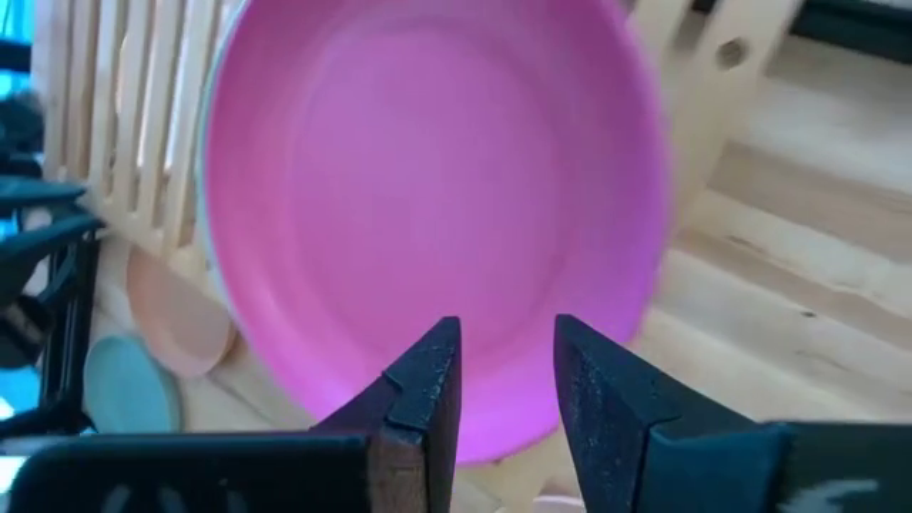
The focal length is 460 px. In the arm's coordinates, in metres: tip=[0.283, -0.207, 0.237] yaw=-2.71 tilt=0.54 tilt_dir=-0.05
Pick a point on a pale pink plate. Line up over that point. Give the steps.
Pale pink plate: pixel (435, 166)
Going straight down, the gripper lands at: (573, 292)
Gap right in the image ≈ -0.057 m
Gap up in the image ≈ 0.046 m
Image right, in the arm's axes = (cos(yaw), sin(yaw)) = (cos(-2.71), sin(-2.71)) = (-0.908, -0.418)
Image up, in the arm's axes = (-sin(yaw), cos(yaw)) = (0.418, -0.908)
Move = gap right × image right + gap up × image up = -0.057 × (-0.908, -0.418) + 0.046 × (0.418, -0.908) = (0.071, -0.018) m
Target = tip + move = (0.283, -0.207) + (0.071, -0.018) = (0.354, -0.225) m
Length of the move = √(0.071² + (-0.018)²) = 0.073 m
Lined up to begin with (within 0.02 m)? 0.073 ≥ 0.02, so no
